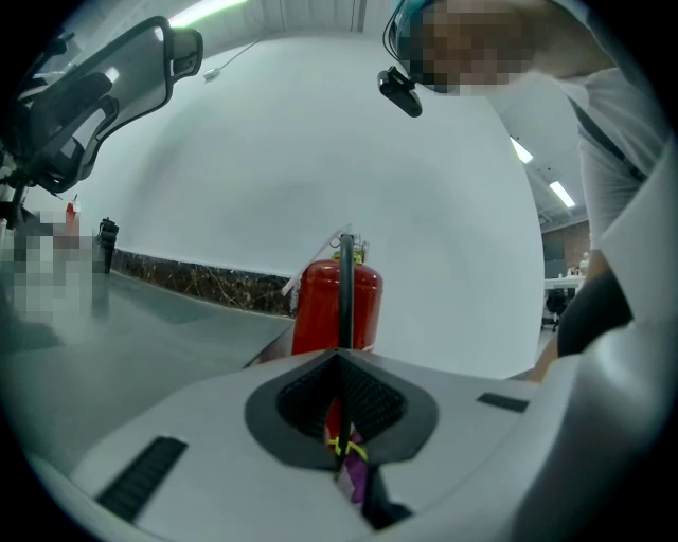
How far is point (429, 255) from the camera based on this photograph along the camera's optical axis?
38.4 cm

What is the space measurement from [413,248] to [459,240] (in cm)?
15.6

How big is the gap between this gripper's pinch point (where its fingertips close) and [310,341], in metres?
0.10

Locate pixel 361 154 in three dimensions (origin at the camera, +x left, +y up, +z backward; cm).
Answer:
(-6.5, 34.3, -40.3)

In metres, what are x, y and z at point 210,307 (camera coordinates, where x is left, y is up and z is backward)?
(0.293, -0.083, -0.301)

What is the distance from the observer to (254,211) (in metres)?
0.37

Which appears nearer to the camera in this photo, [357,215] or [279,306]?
[279,306]

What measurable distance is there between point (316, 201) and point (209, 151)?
0.47 m

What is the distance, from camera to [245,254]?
0.36 metres

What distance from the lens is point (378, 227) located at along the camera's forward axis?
1.263 ft

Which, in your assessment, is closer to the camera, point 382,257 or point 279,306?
point 279,306

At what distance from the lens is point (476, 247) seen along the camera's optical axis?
1.287 feet

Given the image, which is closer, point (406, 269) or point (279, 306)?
point (279, 306)

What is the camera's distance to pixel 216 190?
37.3 centimetres

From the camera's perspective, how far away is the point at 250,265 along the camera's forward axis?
35.6 centimetres

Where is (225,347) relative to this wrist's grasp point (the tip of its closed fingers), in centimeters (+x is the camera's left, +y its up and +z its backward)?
(13.8, -3.4, -3.9)

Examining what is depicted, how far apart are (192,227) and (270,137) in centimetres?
37.2

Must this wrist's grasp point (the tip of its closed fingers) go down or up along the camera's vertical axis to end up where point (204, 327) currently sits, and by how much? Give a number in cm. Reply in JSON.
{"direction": "down", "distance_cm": 3.0}

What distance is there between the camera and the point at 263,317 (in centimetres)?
31.8

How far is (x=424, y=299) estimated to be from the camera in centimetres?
37.6

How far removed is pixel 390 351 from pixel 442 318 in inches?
6.55

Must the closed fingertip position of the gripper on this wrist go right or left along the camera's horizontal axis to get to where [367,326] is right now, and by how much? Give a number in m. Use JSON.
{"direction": "right", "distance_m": 0.027}

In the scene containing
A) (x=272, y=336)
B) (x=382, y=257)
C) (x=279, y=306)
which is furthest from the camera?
(x=382, y=257)

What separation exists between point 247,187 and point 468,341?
77.0 centimetres

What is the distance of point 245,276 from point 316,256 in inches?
6.77

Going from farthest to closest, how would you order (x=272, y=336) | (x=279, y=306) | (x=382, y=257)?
(x=382, y=257)
(x=279, y=306)
(x=272, y=336)

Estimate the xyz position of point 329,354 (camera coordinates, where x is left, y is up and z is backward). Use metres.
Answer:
(0.006, -0.054, -0.097)
